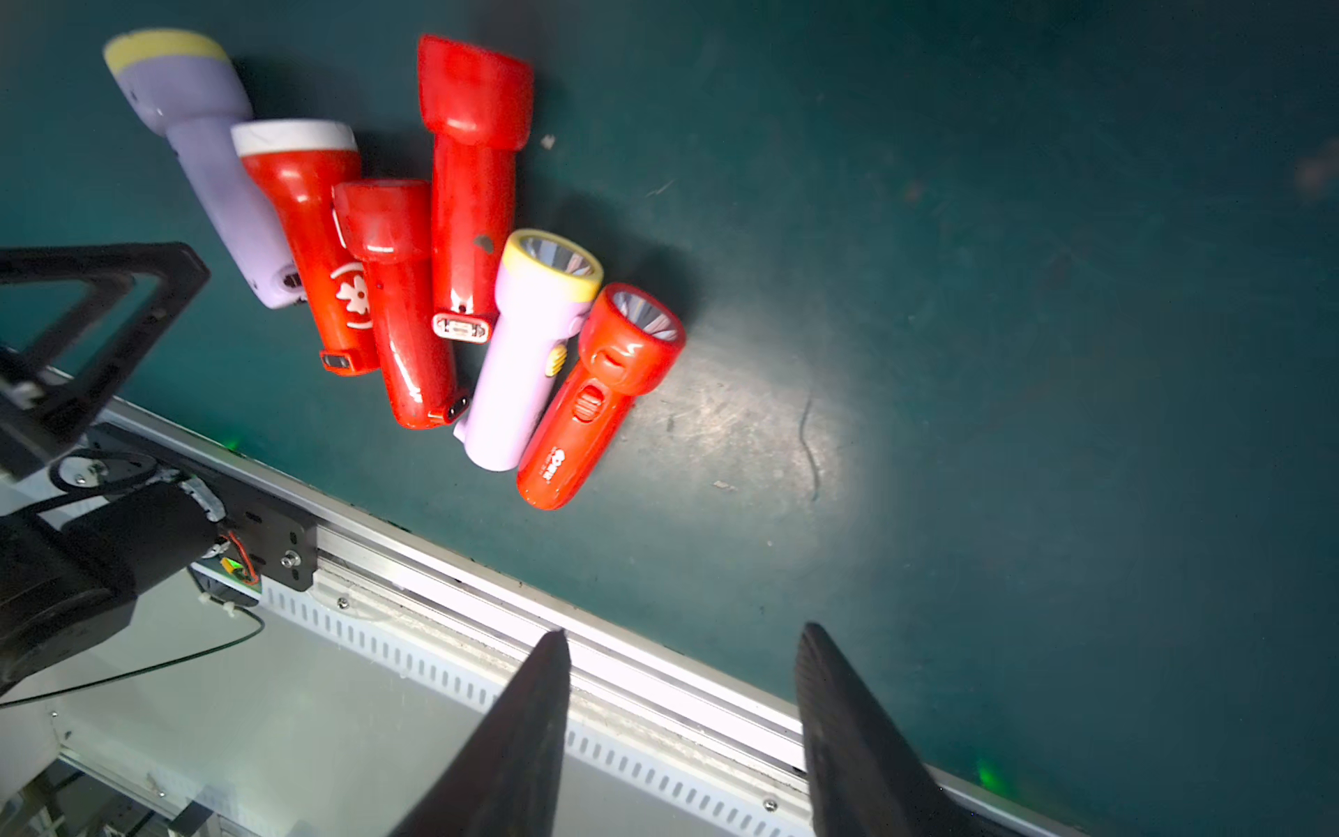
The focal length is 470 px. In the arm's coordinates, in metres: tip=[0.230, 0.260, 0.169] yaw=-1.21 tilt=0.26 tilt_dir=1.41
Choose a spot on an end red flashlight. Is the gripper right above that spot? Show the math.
End red flashlight: at (383, 210)
Going straight down, the gripper lands at: (748, 400)
Error right in the image ≈ -0.163 m
Error up in the image ≈ 0.086 m
Image right, in the arm's axes = (cos(yaw), sin(yaw)) = (cos(-1.21), sin(-1.21)) = (0.353, -0.936)
Image up, in the arm's axes = (-sin(yaw), cos(yaw)) = (0.936, 0.353)
Move = error right × image right + error up × image up = -0.163 × (0.353, -0.936) + 0.086 × (0.936, 0.353) = (0.023, 0.183) m
New position = tip + move = (0.230, 0.260) + (0.023, 0.183) = (0.253, 0.443) m
Distance to move = √(0.023² + 0.183²) = 0.184 m
Lined up (within 0.02 m)? 0.184 ≥ 0.02, so no
